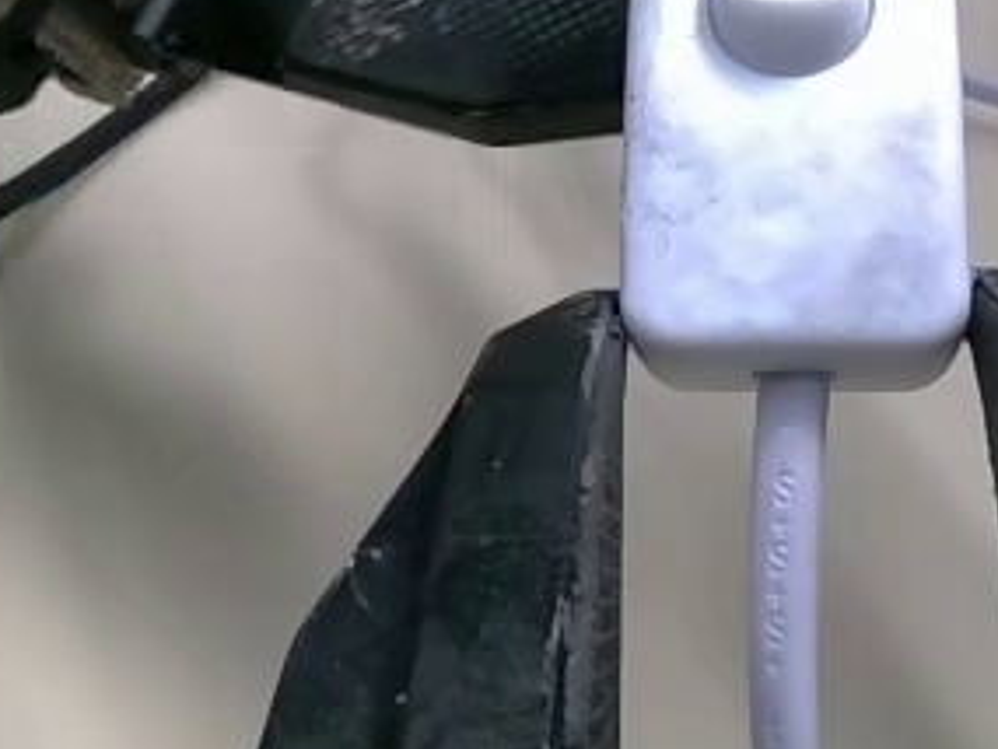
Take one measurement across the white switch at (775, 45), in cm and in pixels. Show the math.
Actual size ~ 2.5 cm
Endpoints: (628, 45), (957, 45)
Size in pixels = 957 - 628 = 329 px
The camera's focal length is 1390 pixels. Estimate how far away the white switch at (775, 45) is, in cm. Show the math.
Depth = focal length * actual size / size in pixels = 1390 * 2.5 / 329 = 10.6 cm
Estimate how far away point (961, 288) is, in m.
0.097
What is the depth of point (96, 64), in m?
0.168
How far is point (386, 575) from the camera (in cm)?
7.0
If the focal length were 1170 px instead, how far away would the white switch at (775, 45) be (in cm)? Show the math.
Depth = focal length * actual size / size in pixels = 1170 * 2.5 / 329 = 8.9 cm
